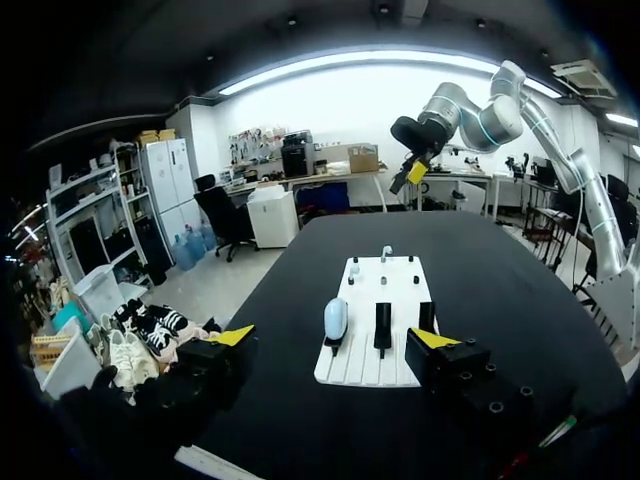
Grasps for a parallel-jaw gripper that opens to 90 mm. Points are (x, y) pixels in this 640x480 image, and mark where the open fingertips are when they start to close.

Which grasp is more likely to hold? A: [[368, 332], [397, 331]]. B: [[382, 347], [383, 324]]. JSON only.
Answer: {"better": "A", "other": "too_narrow"}

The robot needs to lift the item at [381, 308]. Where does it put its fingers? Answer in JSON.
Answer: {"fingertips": [[367, 335], [398, 335]]}

